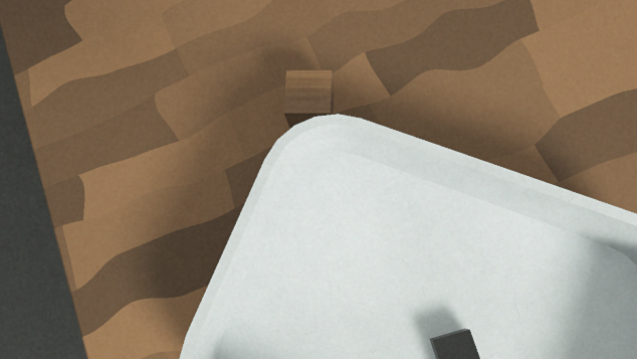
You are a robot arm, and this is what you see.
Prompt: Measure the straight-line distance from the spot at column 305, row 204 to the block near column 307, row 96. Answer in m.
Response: 0.070 m.

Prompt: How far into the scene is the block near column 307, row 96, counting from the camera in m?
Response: 0.303 m.

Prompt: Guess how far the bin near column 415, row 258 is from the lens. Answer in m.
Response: 0.298 m.

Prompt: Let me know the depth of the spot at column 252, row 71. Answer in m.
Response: 0.344 m.

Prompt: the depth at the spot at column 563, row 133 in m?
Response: 0.314 m.

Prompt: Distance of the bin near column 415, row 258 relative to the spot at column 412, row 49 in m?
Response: 0.147 m.

